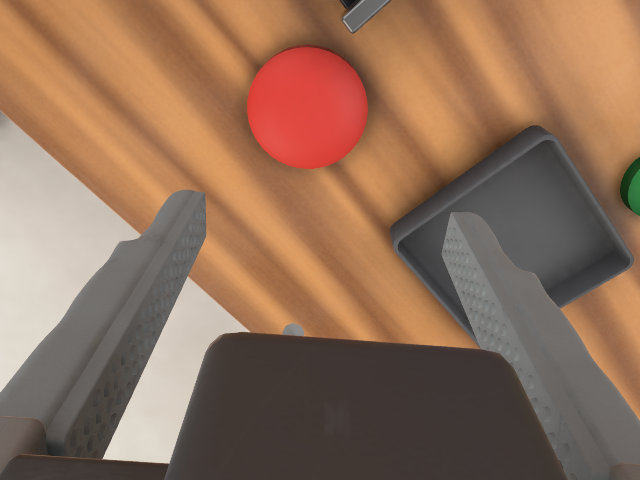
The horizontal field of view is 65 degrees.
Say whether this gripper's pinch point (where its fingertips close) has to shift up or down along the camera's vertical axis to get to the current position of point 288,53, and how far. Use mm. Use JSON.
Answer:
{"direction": "up", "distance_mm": 100}

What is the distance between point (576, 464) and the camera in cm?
8.2

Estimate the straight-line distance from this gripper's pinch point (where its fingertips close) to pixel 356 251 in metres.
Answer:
0.190

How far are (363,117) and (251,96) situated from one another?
6.7 cm

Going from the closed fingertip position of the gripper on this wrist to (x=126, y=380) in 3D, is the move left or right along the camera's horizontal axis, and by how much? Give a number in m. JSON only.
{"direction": "left", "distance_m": 0.041}

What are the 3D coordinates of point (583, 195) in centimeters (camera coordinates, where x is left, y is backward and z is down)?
(-17.0, -32.2, -2.9)

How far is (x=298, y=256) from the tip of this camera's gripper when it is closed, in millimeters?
192

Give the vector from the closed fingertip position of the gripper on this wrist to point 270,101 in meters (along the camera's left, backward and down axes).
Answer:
(0.031, -0.119, -0.075)

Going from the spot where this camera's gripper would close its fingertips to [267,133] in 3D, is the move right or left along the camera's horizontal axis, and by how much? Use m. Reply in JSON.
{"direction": "left", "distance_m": 0.034}

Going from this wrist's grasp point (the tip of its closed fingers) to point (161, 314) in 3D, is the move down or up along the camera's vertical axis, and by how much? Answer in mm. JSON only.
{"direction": "down", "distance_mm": 24}

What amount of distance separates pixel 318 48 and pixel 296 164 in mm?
69

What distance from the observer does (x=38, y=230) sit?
1206mm

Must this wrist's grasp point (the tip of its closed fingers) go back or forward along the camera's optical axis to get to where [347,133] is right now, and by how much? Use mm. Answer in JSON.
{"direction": "forward", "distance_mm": 128}

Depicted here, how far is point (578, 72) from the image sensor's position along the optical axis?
298 millimetres

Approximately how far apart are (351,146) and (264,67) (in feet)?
0.225

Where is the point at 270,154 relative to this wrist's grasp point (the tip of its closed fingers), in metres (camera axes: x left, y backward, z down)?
(0.033, -0.140, -0.048)

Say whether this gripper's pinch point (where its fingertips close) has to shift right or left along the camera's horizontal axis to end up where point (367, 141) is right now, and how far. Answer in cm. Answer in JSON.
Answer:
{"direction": "right", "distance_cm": 2.8}

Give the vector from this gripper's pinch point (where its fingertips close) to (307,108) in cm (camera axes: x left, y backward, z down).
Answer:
(1.0, -11.9, -7.1)

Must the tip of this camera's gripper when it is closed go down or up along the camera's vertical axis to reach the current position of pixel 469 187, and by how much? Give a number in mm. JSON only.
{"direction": "up", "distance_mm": 27}

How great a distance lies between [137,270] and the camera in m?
0.116
